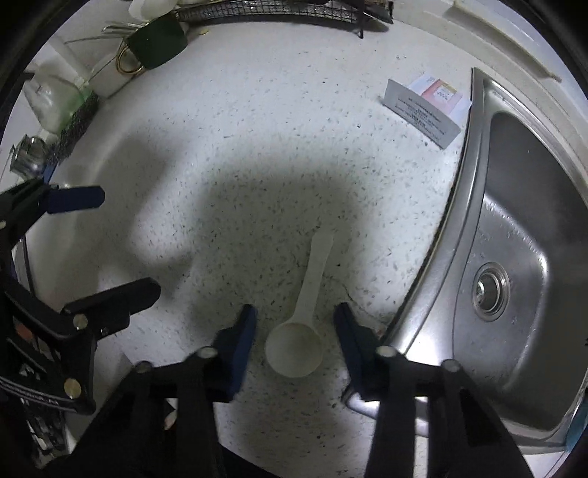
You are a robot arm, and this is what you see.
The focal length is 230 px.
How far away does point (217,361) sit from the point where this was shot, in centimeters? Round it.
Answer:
about 7 centimeters
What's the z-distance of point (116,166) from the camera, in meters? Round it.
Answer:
about 0.16 meters
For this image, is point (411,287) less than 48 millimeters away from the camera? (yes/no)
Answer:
no
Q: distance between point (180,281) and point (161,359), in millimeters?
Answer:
about 60 millimeters
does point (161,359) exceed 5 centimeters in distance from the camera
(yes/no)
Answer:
yes
